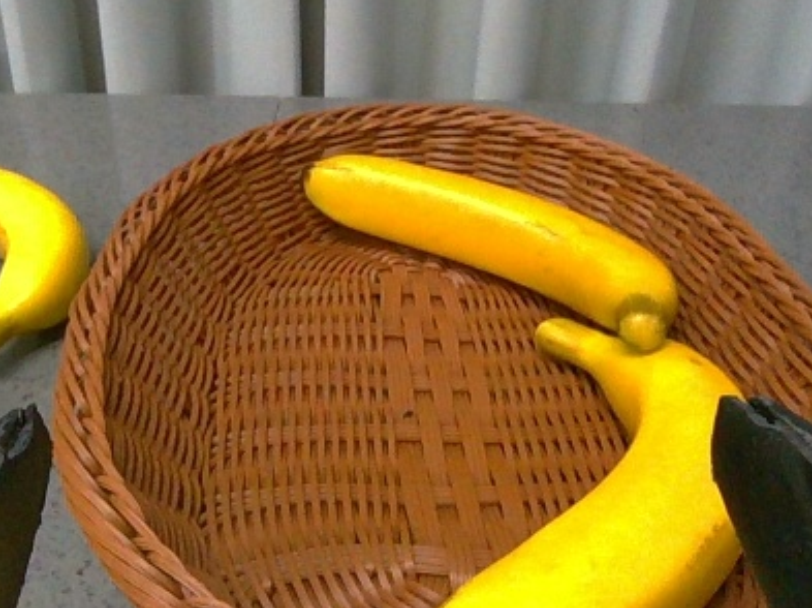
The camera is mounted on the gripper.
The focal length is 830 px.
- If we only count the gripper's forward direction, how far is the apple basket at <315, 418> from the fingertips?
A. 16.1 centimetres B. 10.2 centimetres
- A
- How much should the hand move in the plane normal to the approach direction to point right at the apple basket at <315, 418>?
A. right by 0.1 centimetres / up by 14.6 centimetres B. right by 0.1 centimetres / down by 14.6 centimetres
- B
